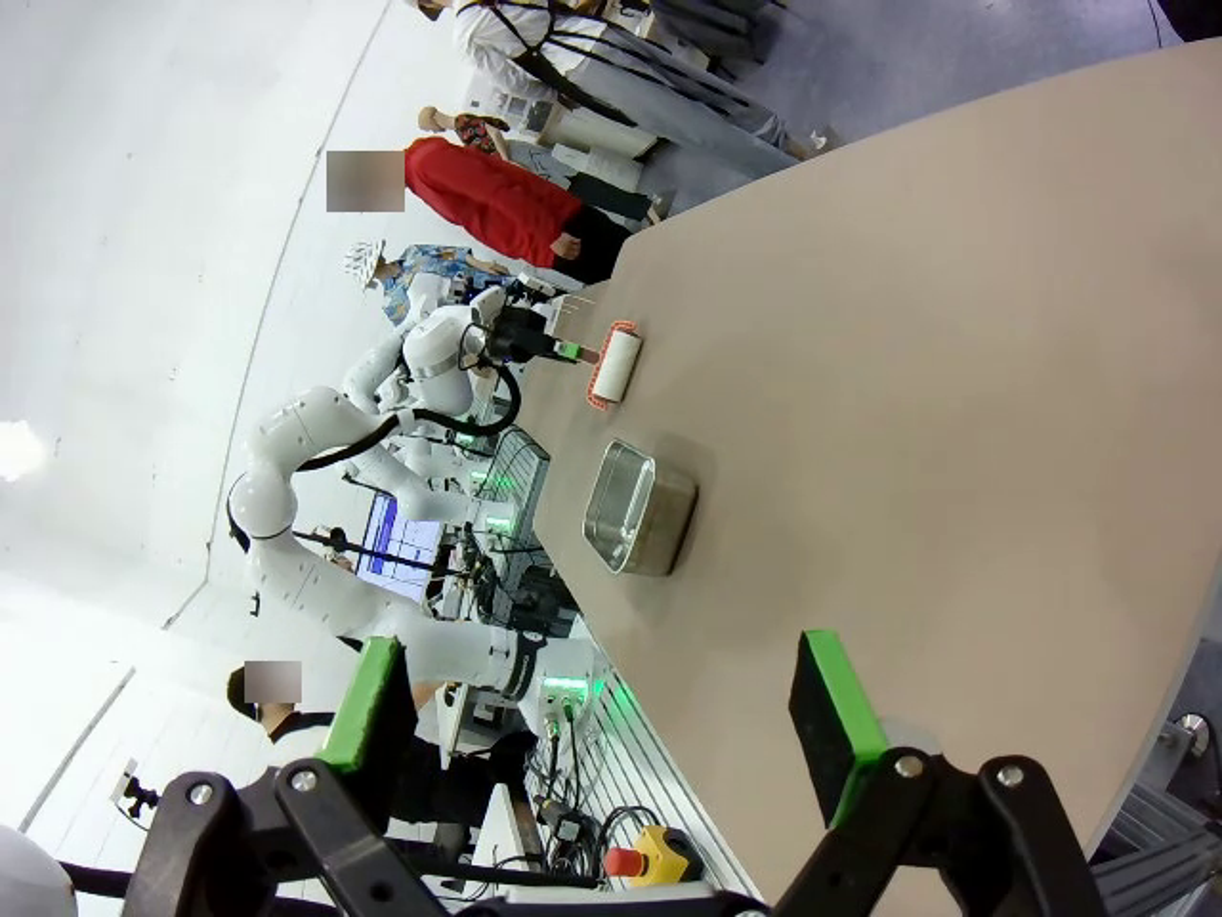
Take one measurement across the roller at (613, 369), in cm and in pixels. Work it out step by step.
Real size ≈ 14.3 cm
Edge pixels: (599, 409), (631, 321)
Size in the image = √((631 - 599)² + (409 - 321)²) = 94 px
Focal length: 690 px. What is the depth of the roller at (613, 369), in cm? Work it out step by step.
Depth = focal length · real size / size in the image = 690 · 14.3 / 94 = 105.0 cm
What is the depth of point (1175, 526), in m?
0.237
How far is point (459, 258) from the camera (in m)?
3.304
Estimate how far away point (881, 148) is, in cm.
54.2
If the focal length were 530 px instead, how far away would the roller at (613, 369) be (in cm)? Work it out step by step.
Depth = focal length · real size / size in the image = 530 · 14.3 / 94 = 80.6 cm
